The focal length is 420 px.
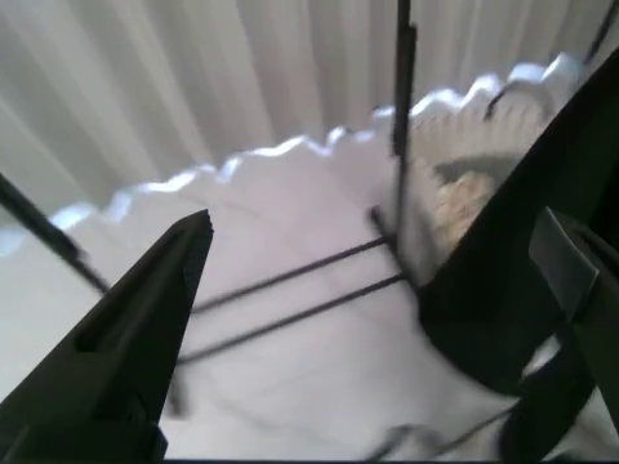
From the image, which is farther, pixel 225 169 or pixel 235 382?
pixel 225 169

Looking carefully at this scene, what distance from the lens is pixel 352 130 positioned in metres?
1.65

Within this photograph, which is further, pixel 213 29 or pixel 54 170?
pixel 54 170

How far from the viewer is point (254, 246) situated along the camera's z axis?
138.2 cm

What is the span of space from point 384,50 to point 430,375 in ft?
3.64

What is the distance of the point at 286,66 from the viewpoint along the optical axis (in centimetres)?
142.0

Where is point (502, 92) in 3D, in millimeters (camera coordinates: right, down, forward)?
(816, -592, 1719)

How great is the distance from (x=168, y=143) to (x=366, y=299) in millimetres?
886

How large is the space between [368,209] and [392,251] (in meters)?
0.20

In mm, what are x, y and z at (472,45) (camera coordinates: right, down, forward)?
(629, -719, 1574)

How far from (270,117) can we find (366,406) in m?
1.05

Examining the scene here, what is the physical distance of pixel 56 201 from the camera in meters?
1.54

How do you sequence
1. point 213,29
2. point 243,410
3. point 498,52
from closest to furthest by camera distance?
1. point 243,410
2. point 213,29
3. point 498,52

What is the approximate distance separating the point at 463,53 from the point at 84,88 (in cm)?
131.3

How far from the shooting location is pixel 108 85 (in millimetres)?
1293

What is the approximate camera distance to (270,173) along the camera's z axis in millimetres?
1565

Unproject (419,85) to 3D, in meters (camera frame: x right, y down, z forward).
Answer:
(0.446, -0.590, 1.667)

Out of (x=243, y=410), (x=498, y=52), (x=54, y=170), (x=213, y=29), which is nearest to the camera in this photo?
(x=243, y=410)

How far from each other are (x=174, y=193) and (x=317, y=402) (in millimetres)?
901

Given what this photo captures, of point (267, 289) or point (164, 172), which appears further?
point (164, 172)

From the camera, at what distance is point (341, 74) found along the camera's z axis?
57.31 inches

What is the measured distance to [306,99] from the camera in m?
1.52

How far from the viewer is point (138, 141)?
147.0 cm
